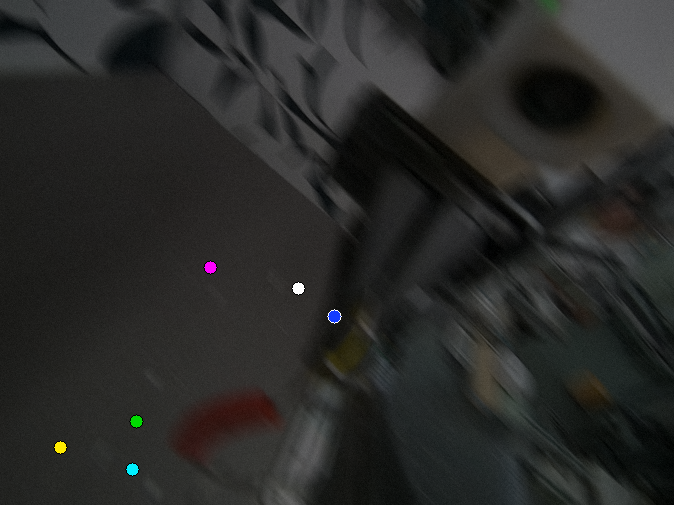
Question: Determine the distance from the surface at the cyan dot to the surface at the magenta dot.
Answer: 26.2 centimetres.

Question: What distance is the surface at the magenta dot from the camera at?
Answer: 50.5 centimetres.

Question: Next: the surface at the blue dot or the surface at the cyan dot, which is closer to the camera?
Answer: The surface at the blue dot.

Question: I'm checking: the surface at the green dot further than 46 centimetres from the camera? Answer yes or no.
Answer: No.

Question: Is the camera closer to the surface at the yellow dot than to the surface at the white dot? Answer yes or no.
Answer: Yes.

